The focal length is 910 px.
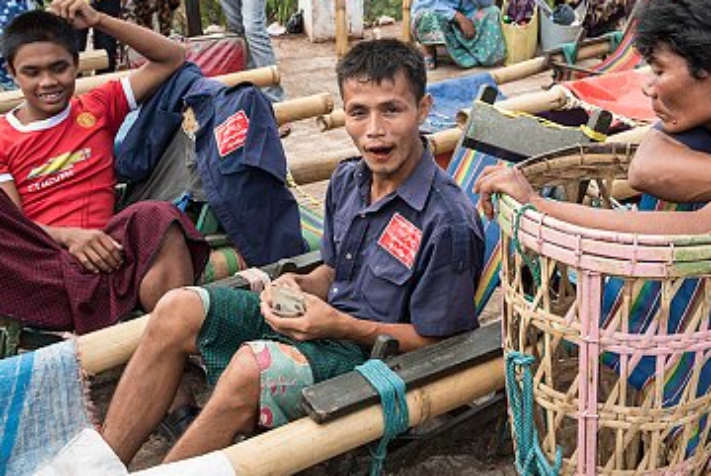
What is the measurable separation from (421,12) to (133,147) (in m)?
4.21

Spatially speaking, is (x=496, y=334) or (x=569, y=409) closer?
(x=569, y=409)

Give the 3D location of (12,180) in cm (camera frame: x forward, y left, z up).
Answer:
(297, 109, 18)

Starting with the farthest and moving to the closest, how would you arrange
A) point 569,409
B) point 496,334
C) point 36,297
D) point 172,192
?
point 172,192 → point 36,297 → point 496,334 → point 569,409

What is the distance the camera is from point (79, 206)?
119 inches

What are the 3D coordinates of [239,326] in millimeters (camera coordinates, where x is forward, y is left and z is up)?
(2310, 289, -224)

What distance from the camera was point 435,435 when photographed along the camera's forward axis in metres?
2.31

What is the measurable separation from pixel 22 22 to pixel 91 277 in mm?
853

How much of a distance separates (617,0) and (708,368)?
6.50 meters

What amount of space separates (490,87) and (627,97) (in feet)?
6.00

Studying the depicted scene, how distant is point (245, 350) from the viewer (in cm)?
211

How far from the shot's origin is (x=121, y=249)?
2.71 meters

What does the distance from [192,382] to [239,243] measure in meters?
0.46

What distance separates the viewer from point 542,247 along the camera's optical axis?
156 centimetres

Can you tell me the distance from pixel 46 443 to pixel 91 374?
19cm

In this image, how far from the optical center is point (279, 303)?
2209 mm

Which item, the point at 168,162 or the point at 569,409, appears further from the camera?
the point at 168,162

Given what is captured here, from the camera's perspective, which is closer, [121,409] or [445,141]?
[121,409]

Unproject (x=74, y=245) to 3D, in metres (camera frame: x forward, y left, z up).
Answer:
(2.70, 0.81, -0.02)

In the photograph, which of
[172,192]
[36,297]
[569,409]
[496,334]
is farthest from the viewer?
[172,192]

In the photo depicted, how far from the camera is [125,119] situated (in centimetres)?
321

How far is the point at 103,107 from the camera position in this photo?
3083 millimetres

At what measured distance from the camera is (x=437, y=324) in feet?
7.12
